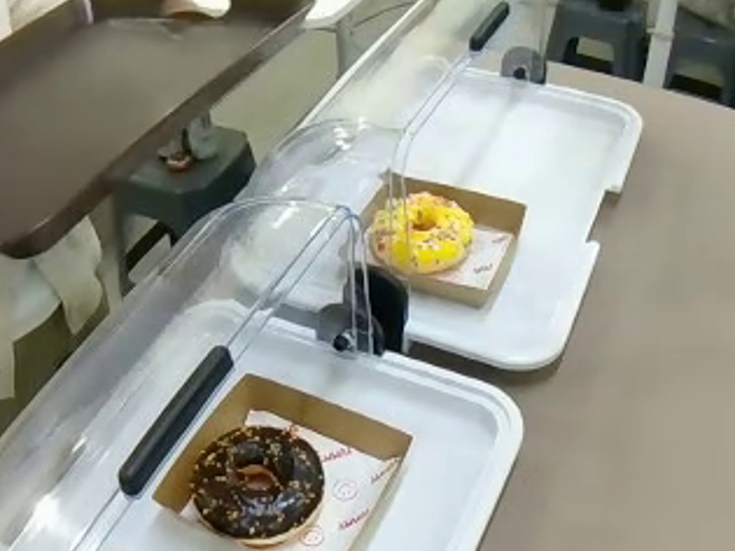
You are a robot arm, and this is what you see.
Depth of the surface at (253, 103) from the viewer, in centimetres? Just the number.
257.9

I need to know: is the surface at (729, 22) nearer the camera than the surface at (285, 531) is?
No.

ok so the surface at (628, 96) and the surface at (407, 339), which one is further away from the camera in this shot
surface at (628, 96)

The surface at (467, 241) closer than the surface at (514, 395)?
No.

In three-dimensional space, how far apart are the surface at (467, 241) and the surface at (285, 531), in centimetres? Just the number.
33.5

